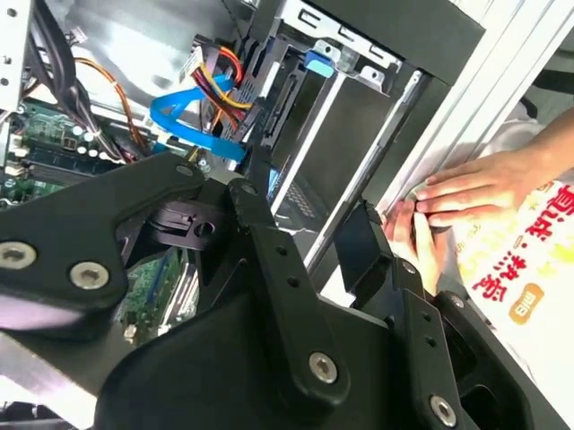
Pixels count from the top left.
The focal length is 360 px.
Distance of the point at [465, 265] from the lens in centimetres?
It's about 69.9 cm away.

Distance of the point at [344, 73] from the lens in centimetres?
It's about 21.3 cm away.

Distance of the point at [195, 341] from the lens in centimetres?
It's about 6.4 cm away.

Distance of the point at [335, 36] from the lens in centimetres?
It's about 18.7 cm away.

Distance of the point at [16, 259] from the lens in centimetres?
It's about 5.8 cm away.

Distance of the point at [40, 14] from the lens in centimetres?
It's about 17.4 cm away.

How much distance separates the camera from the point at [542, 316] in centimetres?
Depth: 58.4 cm.

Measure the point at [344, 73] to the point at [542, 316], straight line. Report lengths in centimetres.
Looks like 59.6 cm.

